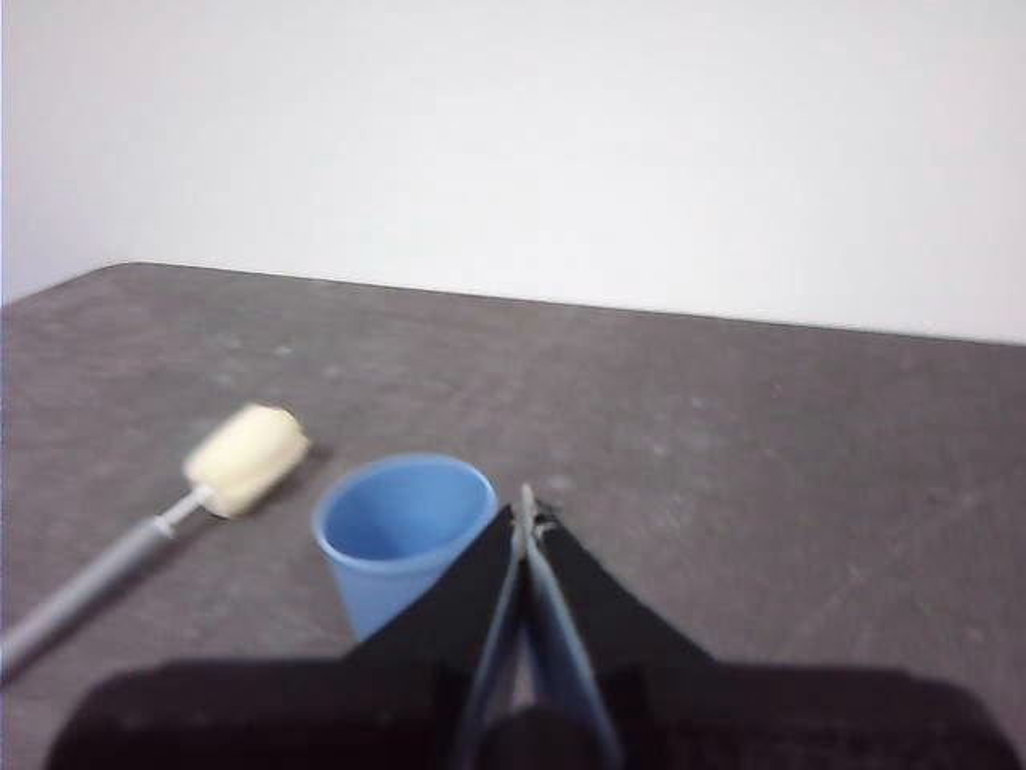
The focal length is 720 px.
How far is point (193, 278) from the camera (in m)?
0.943
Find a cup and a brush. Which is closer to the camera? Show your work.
Cup: pixel (399, 539), depth ≈ 36.1 cm
Brush: pixel (193, 502), depth ≈ 48.2 cm
Compare the depths: 36.1 < 48.2
Closer: cup
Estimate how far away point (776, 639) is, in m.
0.390
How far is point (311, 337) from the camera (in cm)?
76.3
